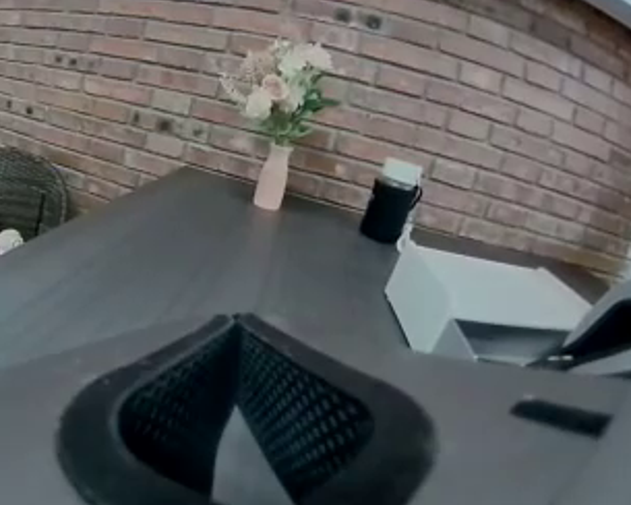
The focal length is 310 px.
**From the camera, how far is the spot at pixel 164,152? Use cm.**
71.0 cm

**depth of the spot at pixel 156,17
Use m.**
0.552 m

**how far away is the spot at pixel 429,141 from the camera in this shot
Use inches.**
28.3 in

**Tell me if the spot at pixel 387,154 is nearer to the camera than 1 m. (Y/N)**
Y

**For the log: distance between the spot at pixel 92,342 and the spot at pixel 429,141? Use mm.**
752 mm

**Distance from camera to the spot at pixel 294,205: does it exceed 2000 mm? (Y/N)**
N

